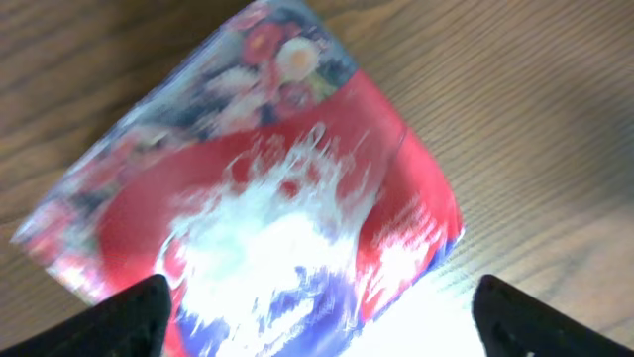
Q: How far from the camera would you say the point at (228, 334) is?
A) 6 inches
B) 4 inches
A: B) 4 inches
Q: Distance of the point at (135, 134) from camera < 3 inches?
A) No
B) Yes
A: A) No
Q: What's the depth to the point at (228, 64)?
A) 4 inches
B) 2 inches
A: A) 4 inches
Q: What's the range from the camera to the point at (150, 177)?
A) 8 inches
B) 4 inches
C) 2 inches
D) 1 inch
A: B) 4 inches
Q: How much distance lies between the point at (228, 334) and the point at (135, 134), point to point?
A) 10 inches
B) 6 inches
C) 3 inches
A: C) 3 inches
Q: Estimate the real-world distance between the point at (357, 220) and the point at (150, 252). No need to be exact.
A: 3 inches.
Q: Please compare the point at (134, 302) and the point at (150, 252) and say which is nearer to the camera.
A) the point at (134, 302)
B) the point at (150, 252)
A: A) the point at (134, 302)
